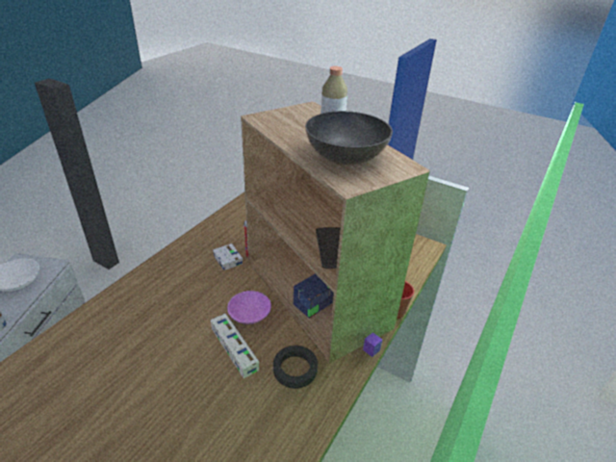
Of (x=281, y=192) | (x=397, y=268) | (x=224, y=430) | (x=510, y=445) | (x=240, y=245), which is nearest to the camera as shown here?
(x=224, y=430)

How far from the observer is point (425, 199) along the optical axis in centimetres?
157.3

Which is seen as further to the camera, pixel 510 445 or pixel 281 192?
pixel 510 445

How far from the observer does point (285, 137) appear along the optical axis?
3.508ft

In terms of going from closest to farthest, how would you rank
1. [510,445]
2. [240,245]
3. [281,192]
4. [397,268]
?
[397,268], [281,192], [240,245], [510,445]

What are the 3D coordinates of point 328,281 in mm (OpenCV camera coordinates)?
(48, 117, 1034)

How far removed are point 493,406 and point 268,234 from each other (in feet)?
4.56

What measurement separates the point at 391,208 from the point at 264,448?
0.59 m

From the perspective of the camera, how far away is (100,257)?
2.63 metres

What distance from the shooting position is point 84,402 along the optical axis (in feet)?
3.43

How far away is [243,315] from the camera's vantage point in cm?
127.8

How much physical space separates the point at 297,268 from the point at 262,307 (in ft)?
0.66

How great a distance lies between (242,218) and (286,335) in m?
0.58

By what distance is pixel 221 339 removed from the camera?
1.18 meters

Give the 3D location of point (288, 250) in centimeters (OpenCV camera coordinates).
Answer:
(-6.7, 6.7, 151.0)

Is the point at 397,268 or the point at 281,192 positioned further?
the point at 281,192

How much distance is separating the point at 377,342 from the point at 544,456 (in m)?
1.24

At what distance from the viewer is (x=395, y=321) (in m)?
1.24

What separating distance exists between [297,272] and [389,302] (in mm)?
359

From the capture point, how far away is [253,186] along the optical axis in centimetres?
129.5

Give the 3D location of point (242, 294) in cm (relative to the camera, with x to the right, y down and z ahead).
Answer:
(-19.4, 18.5, 131.0)

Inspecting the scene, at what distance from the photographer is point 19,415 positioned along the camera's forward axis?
1.02 meters

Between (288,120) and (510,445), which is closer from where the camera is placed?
(288,120)
